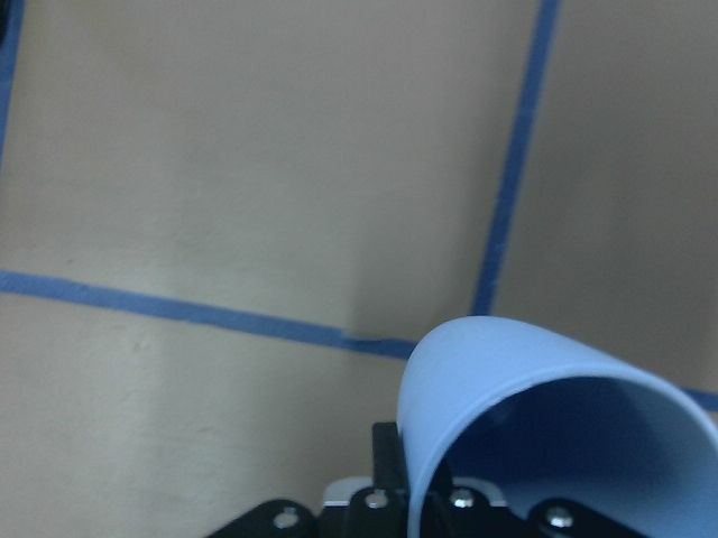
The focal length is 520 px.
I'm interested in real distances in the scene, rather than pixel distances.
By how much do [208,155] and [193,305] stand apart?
0.079 meters

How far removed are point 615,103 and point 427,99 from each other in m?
0.101

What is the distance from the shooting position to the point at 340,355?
27.6 centimetres

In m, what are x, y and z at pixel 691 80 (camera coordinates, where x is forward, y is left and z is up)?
(0.279, -0.177, 0.102)

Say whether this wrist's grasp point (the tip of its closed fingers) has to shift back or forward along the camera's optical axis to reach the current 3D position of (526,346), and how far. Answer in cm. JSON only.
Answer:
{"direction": "forward", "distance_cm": 2.0}

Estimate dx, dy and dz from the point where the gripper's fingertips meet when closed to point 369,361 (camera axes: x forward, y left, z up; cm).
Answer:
(11.6, 0.9, 0.9)

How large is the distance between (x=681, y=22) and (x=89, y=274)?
34.2cm

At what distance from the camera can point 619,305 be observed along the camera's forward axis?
0.925 ft

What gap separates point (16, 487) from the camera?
27.0 centimetres

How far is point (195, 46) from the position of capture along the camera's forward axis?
266 mm

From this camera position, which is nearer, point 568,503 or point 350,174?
point 568,503

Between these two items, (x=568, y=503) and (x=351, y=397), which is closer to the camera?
(x=568, y=503)

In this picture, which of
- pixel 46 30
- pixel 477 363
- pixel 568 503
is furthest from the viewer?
pixel 46 30

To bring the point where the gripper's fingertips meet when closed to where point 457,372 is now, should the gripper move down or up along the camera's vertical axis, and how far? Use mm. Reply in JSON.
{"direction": "up", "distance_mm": 27}

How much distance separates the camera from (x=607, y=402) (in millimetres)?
171

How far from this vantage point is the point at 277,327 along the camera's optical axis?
274mm

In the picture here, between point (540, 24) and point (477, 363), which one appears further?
point (540, 24)

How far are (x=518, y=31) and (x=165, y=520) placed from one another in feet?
1.048

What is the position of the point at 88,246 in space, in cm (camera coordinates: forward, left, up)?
(26.7, 14.2, 1.1)

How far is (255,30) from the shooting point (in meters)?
0.268

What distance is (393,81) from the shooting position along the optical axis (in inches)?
10.70

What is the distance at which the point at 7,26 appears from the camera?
0.261m

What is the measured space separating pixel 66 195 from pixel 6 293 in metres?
0.059

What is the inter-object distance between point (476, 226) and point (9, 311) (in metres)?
0.247

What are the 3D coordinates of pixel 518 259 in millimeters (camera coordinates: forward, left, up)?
(278, -83, 5)

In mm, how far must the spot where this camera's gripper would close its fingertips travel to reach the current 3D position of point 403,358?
118

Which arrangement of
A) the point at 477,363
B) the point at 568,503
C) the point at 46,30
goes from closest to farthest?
the point at 568,503 → the point at 477,363 → the point at 46,30
